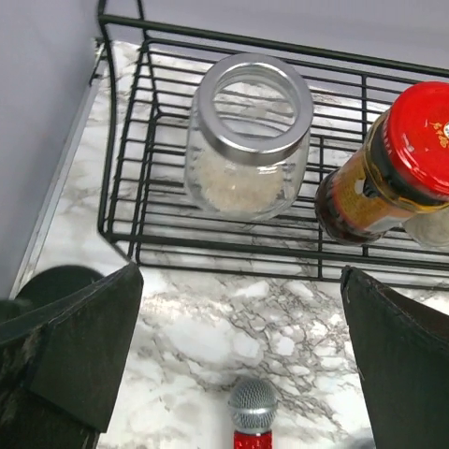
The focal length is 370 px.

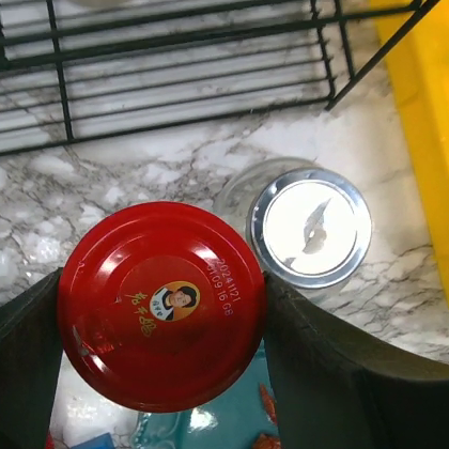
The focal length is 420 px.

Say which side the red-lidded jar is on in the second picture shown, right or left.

Left

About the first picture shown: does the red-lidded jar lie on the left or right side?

Right

